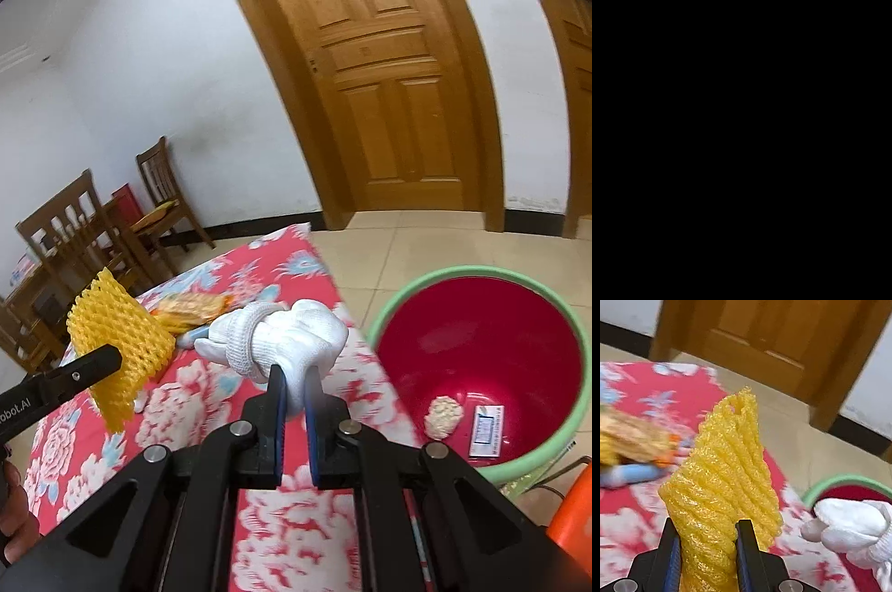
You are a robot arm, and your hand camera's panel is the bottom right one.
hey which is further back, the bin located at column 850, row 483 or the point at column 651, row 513 The bin located at column 850, row 483
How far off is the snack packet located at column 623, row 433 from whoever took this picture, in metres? 0.247 metres
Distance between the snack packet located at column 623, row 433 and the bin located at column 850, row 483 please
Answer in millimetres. 318 millimetres
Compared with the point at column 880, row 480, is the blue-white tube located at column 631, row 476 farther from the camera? Nope
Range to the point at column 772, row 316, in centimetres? 148.3 centimetres
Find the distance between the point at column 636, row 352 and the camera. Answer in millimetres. 1501 millimetres
